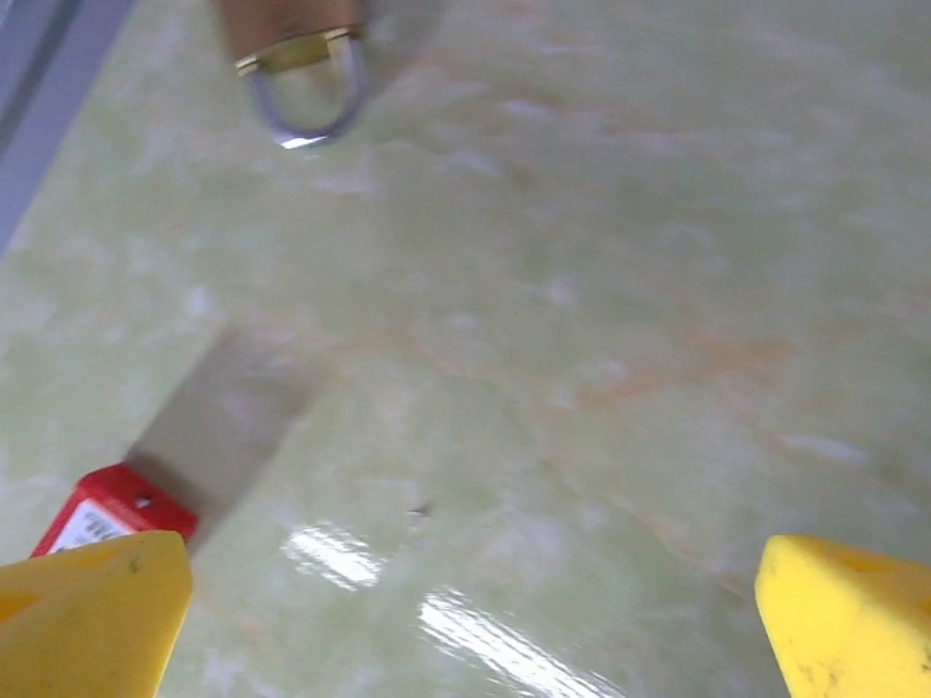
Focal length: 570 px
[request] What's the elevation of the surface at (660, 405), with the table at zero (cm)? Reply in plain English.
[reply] Relative to the table, the height of the surface at (660, 405) is 0.0 cm.
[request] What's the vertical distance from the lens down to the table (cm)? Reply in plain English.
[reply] The camera is 20.5 cm above the table.
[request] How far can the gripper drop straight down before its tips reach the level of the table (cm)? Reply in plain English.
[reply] The fingertips are 11.0 cm off the table.
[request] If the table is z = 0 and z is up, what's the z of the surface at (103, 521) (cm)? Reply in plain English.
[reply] The surface at (103, 521) is 1.8 cm above the table.
